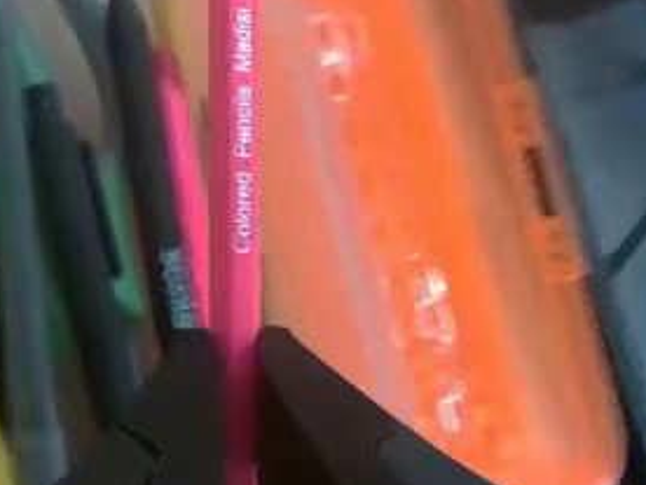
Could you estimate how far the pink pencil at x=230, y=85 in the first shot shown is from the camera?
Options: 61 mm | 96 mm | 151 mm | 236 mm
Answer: 96 mm
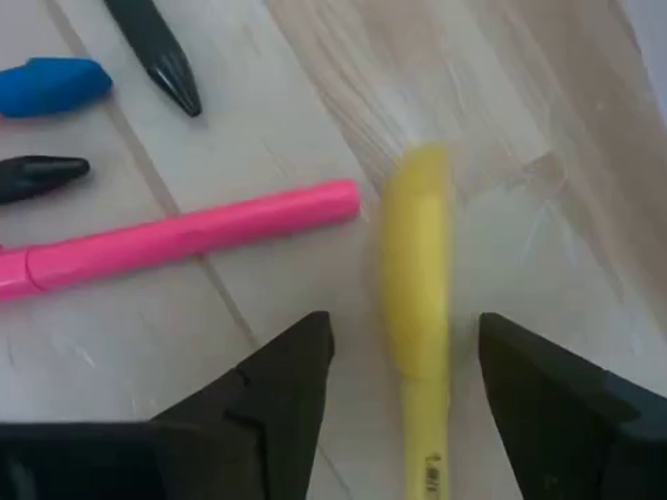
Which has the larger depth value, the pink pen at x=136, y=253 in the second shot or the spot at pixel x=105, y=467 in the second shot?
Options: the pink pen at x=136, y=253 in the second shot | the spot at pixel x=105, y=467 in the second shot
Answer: the pink pen at x=136, y=253 in the second shot
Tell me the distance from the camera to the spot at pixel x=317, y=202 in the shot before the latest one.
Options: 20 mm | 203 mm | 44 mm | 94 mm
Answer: 203 mm
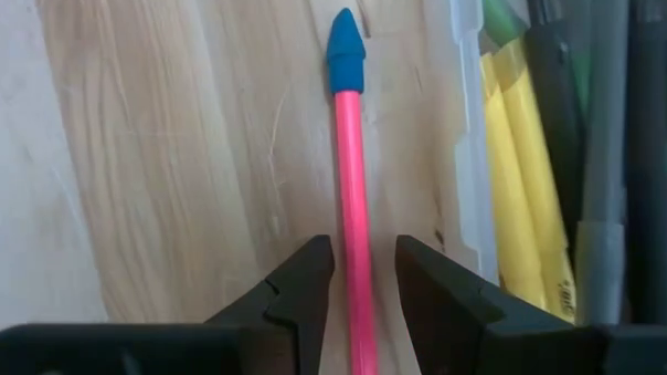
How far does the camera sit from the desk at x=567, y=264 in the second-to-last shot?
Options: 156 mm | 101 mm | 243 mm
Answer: 101 mm
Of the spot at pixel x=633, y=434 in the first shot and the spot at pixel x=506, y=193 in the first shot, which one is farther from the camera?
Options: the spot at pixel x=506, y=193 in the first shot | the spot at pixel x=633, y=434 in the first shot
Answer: the spot at pixel x=633, y=434 in the first shot
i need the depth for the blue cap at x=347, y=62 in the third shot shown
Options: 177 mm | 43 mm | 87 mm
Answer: 87 mm
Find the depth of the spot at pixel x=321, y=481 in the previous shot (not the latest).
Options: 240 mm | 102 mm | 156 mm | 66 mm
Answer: 102 mm
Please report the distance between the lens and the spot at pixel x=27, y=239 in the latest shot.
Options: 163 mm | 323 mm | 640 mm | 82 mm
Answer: 82 mm
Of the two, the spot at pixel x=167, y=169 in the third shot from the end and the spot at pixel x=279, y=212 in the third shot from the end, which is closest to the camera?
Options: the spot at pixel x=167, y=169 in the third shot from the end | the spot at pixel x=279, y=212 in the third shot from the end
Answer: the spot at pixel x=167, y=169 in the third shot from the end
